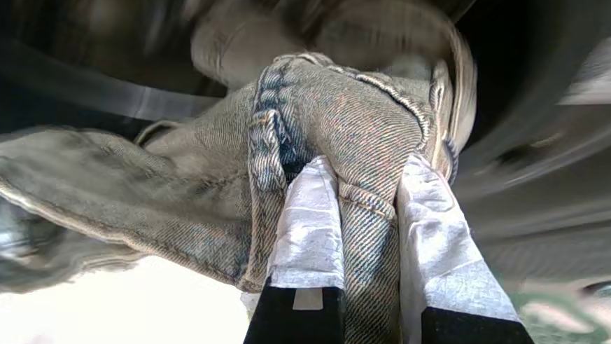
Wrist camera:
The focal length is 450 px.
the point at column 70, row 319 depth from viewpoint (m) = 0.72
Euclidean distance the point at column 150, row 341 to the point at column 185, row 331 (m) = 0.06
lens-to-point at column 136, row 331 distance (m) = 0.74
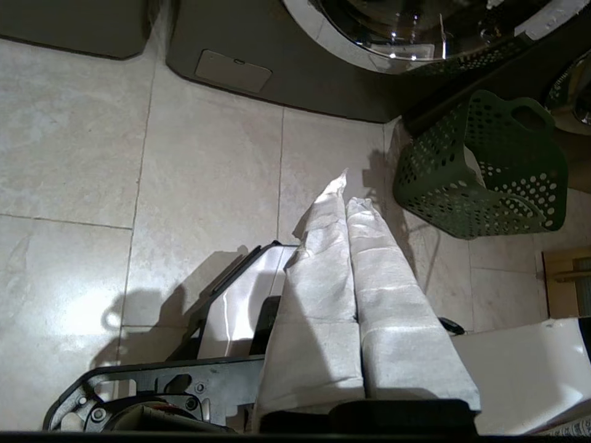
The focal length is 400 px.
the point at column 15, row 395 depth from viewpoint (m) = 0.76
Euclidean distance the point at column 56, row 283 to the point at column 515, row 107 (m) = 1.16
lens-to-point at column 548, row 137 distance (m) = 1.09
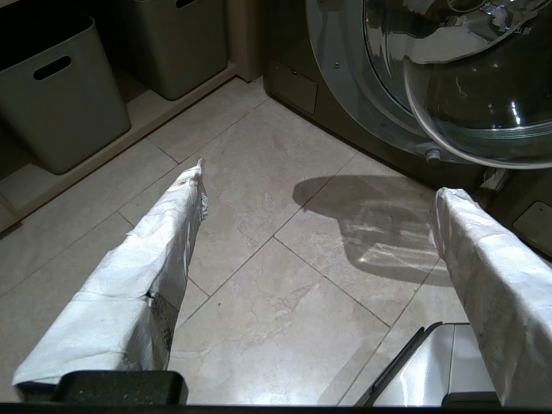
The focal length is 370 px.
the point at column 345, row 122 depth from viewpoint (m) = 1.03
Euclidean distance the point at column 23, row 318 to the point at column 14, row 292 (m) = 0.07
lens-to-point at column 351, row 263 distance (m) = 0.89
